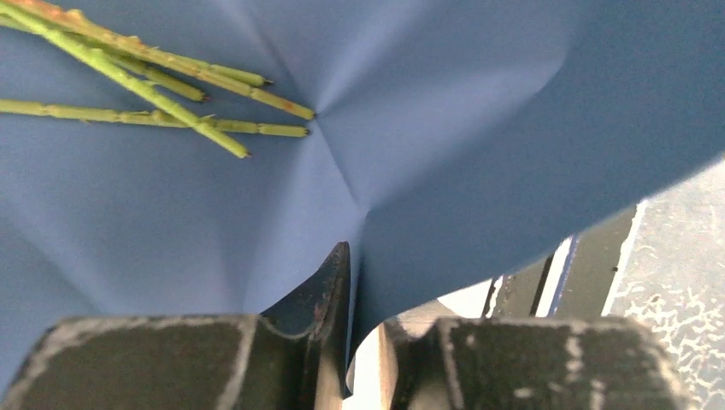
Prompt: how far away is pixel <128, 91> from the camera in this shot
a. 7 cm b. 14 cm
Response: b.

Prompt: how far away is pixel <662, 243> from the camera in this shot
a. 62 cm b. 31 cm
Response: b.

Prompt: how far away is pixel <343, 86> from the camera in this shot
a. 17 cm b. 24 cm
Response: a.

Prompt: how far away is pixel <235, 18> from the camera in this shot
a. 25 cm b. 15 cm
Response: b.

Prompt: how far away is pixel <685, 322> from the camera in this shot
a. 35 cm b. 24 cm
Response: a.

